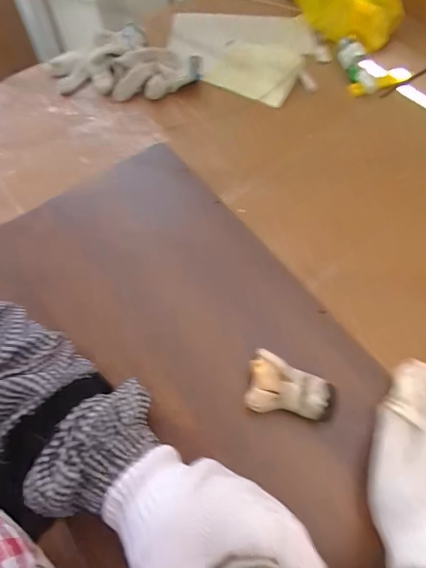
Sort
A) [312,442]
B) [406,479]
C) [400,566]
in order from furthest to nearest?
[312,442] → [406,479] → [400,566]

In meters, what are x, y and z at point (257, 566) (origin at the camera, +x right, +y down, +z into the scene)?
(0.025, 0.158, 0.207)

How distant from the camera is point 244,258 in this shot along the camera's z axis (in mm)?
652

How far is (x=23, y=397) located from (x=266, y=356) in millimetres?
199

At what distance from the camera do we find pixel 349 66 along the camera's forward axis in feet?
2.170

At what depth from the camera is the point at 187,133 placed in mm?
641

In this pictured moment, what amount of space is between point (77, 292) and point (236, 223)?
31.4 centimetres

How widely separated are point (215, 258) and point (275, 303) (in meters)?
0.185

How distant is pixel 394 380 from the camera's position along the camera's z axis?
0.333 metres

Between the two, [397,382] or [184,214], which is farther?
[184,214]

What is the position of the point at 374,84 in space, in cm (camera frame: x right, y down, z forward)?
(28.4, -35.0, 65.0)

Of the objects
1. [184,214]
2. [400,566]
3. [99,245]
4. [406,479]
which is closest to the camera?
[400,566]

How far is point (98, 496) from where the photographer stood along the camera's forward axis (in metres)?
0.254

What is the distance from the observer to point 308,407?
0.308 m

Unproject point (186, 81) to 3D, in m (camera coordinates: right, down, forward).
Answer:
(-0.045, -0.346, 0.632)

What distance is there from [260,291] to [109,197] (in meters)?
0.365

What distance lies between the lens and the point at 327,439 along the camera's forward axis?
32.8 centimetres

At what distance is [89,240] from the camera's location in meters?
0.561

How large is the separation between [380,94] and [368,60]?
0.218 feet

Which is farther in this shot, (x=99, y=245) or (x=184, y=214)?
(x=99, y=245)

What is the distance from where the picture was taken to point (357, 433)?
12.63 inches

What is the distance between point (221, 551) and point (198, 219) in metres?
0.408

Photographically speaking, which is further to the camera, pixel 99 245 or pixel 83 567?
pixel 99 245
